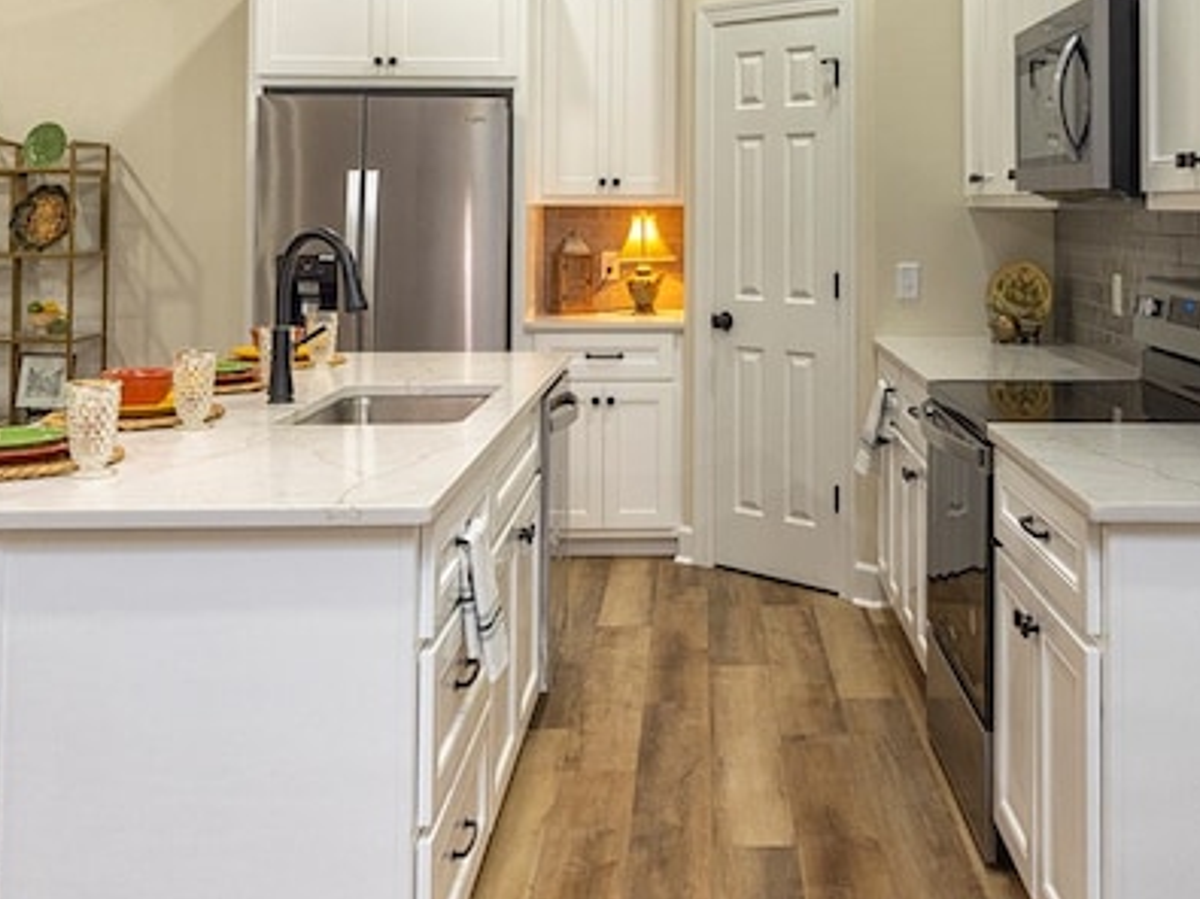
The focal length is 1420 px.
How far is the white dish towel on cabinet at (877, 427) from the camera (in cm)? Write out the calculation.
Opposite edges: (889, 382), (859, 476)
Actual size ≈ 31.1 cm
Apparent size = √((889 - 859)² + (476 - 382)²) = 99 px
Distance from the camera = focal length · actual size / apparent size = 1420 · 31.1 / 99 = 446.1 cm
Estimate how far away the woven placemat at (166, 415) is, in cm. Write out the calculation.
Opposite edges: (119, 420), (226, 410)
Actual size ≈ 20.4 cm
Apparent size = √((226 - 119)² + (420 - 410)²) = 107 px
Distance from the camera = focal length · actual size / apparent size = 1420 · 20.4 / 107 = 270.7 cm
